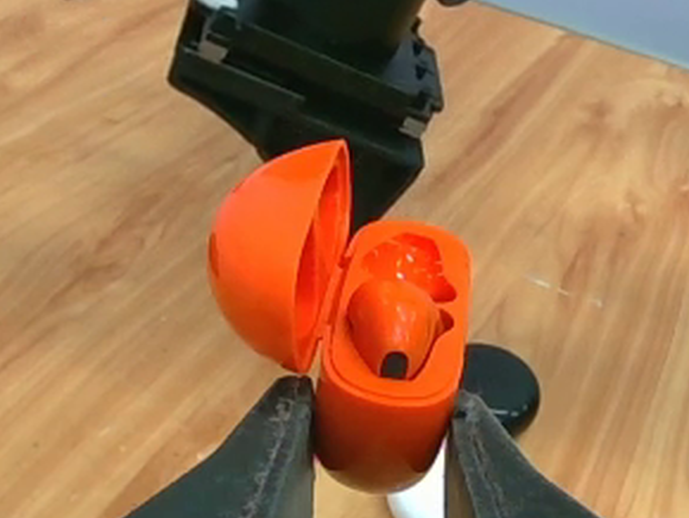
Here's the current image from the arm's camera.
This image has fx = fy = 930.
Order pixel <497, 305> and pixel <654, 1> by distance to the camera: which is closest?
pixel <497, 305>
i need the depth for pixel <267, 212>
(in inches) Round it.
5 inches
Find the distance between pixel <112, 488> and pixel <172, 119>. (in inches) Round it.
10 inches
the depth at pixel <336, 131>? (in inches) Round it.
14 inches
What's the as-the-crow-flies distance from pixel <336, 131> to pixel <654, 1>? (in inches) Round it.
20 inches
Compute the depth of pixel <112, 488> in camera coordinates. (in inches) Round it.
14 inches
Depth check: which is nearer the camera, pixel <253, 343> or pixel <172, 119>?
pixel <253, 343>
